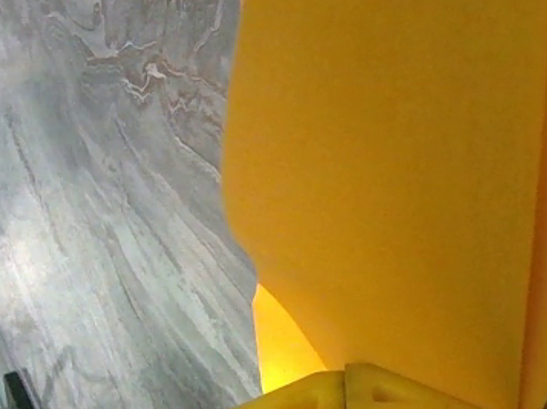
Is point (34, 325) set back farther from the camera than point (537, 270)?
Yep
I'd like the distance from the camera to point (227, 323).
Roughly 144 millimeters
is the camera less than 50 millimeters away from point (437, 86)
Nope
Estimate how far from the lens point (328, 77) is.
Roughly 84 millimeters
